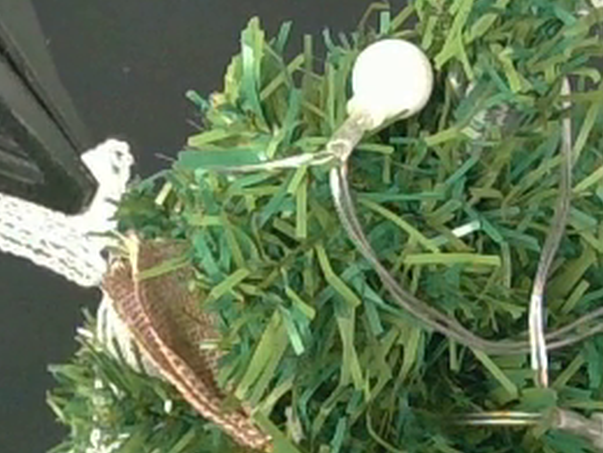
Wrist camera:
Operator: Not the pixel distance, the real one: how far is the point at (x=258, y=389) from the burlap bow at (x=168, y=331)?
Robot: The actual distance between the point at (x=258, y=389) and the burlap bow at (x=168, y=331) is close to 40 millimeters.
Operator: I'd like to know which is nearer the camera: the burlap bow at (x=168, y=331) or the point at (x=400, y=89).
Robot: Depth-wise, of the burlap bow at (x=168, y=331) and the point at (x=400, y=89), the nearer is the point at (x=400, y=89).
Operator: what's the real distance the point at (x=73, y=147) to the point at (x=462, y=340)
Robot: The point at (x=73, y=147) and the point at (x=462, y=340) are 138 millimeters apart.
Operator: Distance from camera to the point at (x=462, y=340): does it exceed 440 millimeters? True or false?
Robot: false
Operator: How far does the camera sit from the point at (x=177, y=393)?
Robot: From the viewpoint of this photo, the point at (x=177, y=393) is 220 millimeters away.
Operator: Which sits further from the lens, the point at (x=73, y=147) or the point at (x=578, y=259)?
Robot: Of the point at (x=578, y=259) and the point at (x=73, y=147), the one sitting further away is the point at (x=73, y=147).
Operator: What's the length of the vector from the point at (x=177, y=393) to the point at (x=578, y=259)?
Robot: The distance of the point at (x=177, y=393) from the point at (x=578, y=259) is about 100 millimeters.
